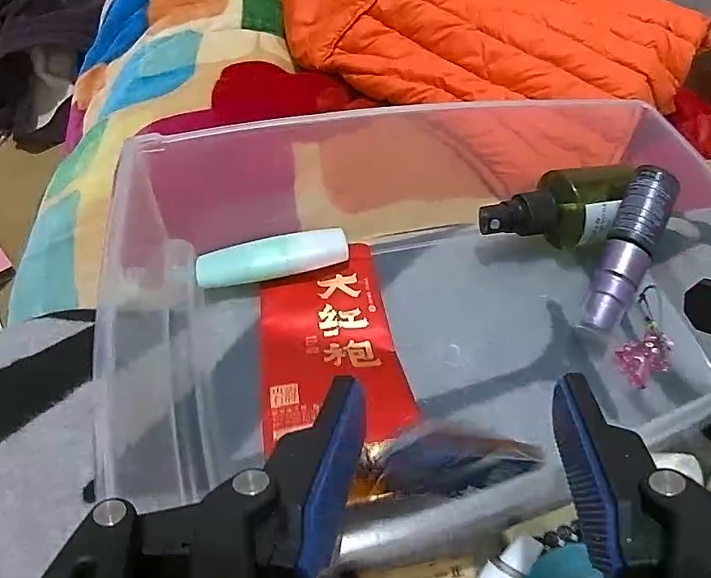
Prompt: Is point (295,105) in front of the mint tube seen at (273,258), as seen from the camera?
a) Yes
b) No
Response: b

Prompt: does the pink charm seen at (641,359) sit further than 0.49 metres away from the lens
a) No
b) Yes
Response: a

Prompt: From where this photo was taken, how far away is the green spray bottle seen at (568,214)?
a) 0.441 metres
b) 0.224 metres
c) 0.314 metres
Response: b

